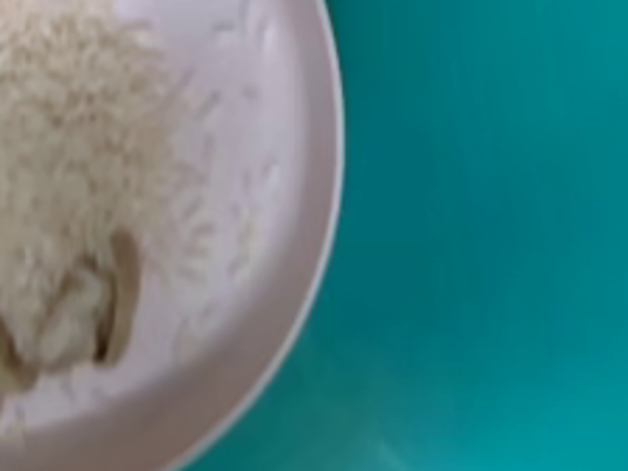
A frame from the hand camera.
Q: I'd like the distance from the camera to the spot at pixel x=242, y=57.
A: 19.7 cm.
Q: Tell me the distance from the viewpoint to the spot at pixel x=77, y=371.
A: 22.0 cm.
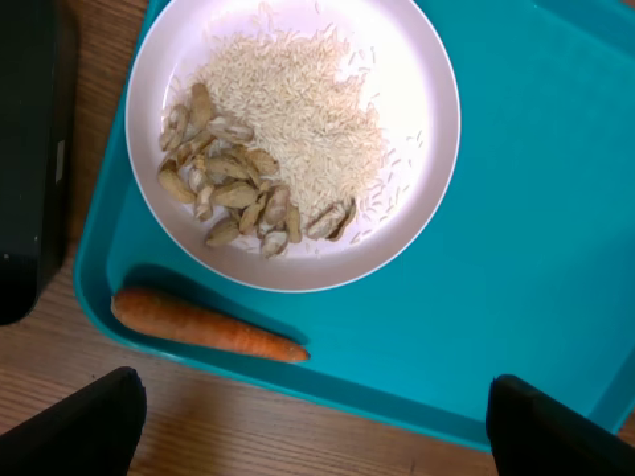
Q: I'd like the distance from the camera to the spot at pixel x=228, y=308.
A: 28.8 cm.
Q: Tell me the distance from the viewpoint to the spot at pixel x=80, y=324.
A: 28.1 cm.
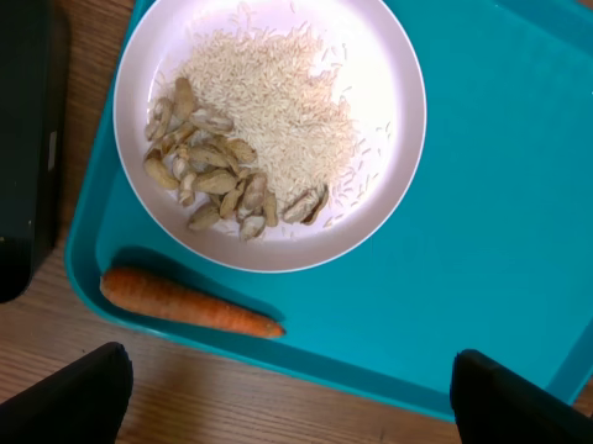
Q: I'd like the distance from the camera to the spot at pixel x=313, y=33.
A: 24.2 cm.
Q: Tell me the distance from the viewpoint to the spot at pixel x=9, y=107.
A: 23.8 cm.
